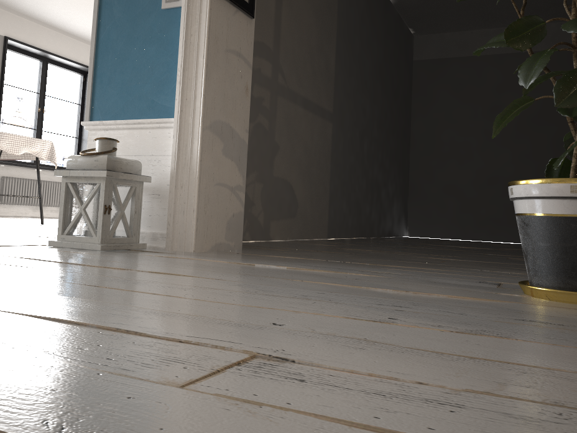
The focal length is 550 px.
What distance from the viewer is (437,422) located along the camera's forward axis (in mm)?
477

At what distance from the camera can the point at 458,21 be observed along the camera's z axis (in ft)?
24.3

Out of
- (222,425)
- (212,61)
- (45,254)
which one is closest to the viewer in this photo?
(222,425)

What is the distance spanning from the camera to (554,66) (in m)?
7.26

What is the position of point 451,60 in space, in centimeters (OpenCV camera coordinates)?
(236, -227, 784)

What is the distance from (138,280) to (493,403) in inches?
38.3

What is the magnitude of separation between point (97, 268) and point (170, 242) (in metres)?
0.85

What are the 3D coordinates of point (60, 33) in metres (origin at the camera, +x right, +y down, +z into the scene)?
(-3.73, -2.97, 8.79)

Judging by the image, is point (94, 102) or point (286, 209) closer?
point (94, 102)

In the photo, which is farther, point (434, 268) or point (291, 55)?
point (291, 55)

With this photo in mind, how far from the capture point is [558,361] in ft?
2.37

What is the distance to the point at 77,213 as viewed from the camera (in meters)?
2.29

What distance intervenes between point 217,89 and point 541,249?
1622 mm

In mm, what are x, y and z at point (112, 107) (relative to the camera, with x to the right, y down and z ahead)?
(-863, -530, 2662)

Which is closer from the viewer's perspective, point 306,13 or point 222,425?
point 222,425

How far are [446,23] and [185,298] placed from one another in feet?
24.4

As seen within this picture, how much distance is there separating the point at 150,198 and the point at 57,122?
49.0 meters

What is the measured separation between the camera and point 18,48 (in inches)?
328

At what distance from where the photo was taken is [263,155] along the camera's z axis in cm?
389

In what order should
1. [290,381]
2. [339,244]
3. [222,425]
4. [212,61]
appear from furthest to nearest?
[339,244] → [212,61] → [290,381] → [222,425]

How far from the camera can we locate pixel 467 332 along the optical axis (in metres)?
0.88

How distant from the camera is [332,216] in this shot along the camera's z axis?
5.20m

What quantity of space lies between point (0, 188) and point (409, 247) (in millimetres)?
6774
